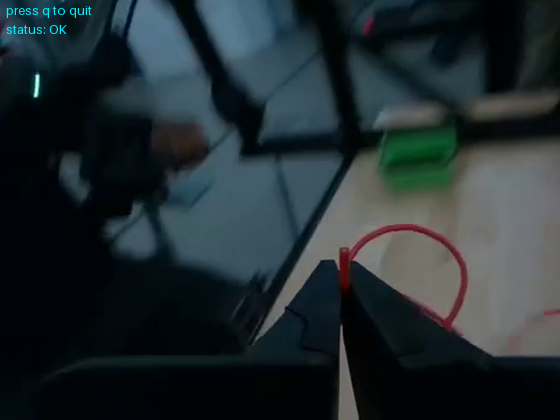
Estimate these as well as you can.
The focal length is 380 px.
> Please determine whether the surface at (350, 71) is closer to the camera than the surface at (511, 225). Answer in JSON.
{"answer": false}
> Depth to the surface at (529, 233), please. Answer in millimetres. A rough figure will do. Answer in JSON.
{"answer_mm": 433}
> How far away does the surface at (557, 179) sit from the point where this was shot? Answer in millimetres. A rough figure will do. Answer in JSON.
{"answer_mm": 492}
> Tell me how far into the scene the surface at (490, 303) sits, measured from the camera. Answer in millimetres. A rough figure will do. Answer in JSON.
{"answer_mm": 378}
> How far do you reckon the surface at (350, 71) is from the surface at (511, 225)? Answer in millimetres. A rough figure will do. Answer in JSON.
{"answer_mm": 363}
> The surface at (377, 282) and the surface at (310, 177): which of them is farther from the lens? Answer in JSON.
{"answer": "surface at (310, 177)"}
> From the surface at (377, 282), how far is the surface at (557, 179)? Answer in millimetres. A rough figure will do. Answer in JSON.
{"answer_mm": 544}
